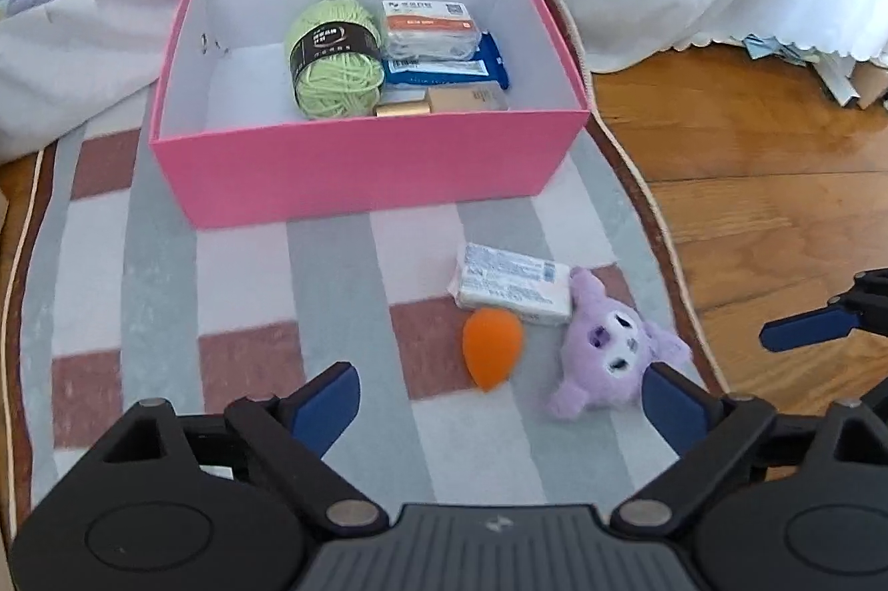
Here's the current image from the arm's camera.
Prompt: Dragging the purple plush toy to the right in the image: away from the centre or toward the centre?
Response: away from the centre

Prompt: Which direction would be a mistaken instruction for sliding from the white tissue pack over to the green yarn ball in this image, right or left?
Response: right

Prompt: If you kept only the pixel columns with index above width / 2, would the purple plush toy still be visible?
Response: yes

